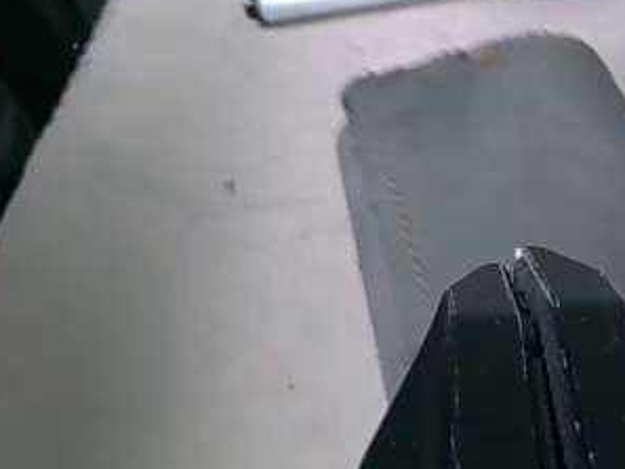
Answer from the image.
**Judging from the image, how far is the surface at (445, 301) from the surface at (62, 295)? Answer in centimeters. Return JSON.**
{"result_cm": 12.8}

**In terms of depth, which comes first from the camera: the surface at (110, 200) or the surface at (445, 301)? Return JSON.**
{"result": "surface at (445, 301)"}

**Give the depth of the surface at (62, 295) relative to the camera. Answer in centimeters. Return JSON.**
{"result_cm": 19.0}

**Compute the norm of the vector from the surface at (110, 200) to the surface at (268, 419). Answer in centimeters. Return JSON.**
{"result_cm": 7.7}

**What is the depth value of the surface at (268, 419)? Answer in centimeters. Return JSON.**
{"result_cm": 15.2}

